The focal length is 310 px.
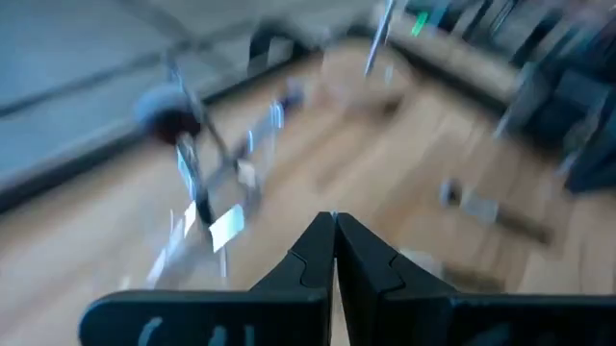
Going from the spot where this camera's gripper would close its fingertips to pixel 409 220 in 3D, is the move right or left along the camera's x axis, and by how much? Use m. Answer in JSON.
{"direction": "right", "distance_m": 0.103}

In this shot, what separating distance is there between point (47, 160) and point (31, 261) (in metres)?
0.102

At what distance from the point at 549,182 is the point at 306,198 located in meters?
0.353

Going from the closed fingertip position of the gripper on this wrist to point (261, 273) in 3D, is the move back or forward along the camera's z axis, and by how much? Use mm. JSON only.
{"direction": "forward", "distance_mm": 181}

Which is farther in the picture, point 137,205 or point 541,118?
point 541,118

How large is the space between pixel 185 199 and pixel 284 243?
0.371 feet

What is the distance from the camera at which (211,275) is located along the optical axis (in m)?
0.281

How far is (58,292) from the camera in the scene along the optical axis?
25.2 cm

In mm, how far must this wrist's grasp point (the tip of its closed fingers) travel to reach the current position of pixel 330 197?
248

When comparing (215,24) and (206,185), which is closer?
(206,185)

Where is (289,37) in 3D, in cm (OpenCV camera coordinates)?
(-3.4, -22.5, 50.5)

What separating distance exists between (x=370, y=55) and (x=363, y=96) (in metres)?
0.079

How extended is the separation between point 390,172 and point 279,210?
154 mm

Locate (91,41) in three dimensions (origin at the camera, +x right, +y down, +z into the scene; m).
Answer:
(-1.247, -0.768, 1.761)

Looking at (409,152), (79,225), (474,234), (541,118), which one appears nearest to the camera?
(79,225)

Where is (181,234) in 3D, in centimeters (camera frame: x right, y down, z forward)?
(-12.4, 5.7, 29.9)

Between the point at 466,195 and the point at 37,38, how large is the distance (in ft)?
7.461

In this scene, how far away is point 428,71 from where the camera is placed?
0.554 meters

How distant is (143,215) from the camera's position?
1.001 feet

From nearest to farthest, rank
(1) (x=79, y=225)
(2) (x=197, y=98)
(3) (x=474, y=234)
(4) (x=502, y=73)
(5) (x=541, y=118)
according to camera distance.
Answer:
(1) (x=79, y=225), (3) (x=474, y=234), (2) (x=197, y=98), (5) (x=541, y=118), (4) (x=502, y=73)

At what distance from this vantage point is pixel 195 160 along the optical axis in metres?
0.263

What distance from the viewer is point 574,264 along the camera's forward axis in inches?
14.00

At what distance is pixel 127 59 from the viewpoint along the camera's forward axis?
171.7 cm

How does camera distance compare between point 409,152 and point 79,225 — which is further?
point 409,152

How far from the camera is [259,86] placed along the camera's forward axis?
17.94 inches

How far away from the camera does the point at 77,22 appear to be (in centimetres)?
184.7

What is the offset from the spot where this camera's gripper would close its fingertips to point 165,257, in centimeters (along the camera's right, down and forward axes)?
(-14.3, 5.5, 17.4)
